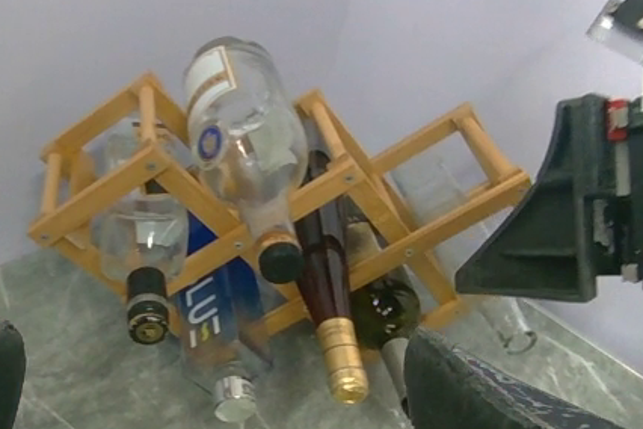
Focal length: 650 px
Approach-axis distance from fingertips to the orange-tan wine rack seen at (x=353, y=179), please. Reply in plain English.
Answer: 11.4 inches or so.
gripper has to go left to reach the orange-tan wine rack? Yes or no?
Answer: no
